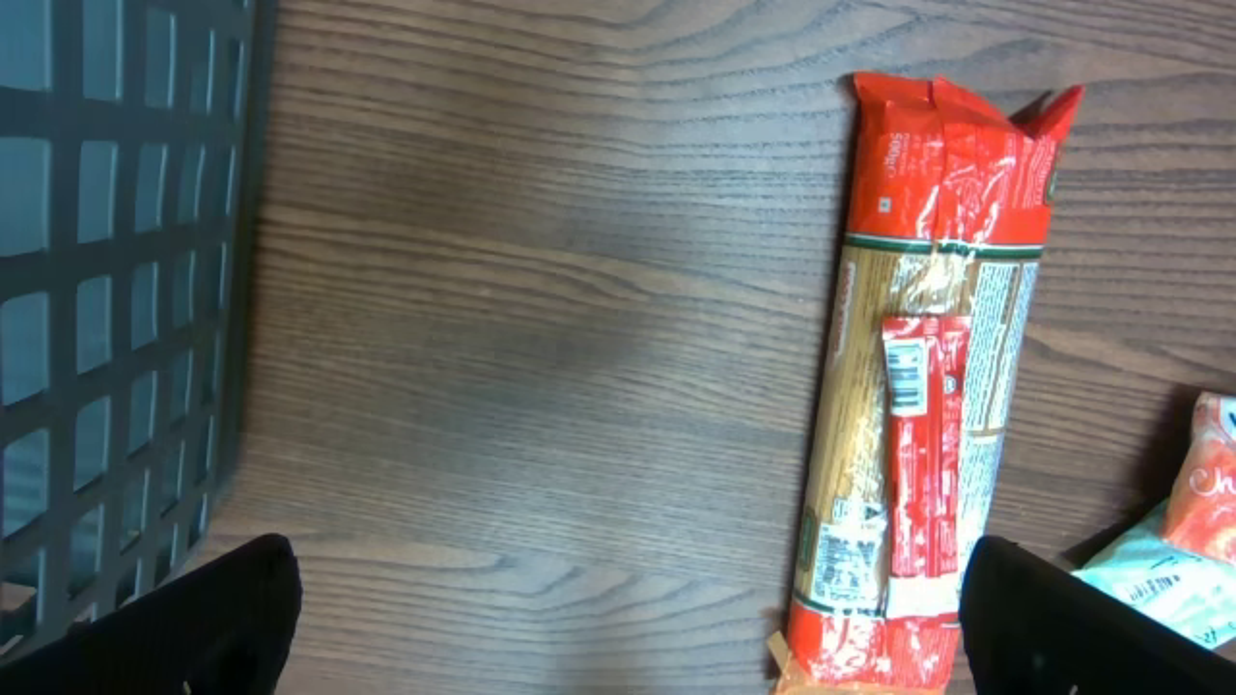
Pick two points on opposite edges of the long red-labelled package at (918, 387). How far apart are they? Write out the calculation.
Real size ≈ 8.0 cm
Opposite edges: (823, 376), (1009, 399)
Apparent size = √((1009 − 823)² + (399 − 376)²) = 187 px
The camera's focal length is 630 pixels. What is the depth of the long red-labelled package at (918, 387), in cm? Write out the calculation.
Distance from the camera = focal length × real size / apparent size = 630 × 8.0 / 187 = 27.0 cm
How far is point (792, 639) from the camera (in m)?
0.328
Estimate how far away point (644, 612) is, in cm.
33.9
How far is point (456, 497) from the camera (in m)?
0.320
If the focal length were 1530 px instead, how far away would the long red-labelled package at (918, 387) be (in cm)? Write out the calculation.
Distance from the camera = focal length × real size / apparent size = 1530 × 8.0 / 187 = 65.5 cm
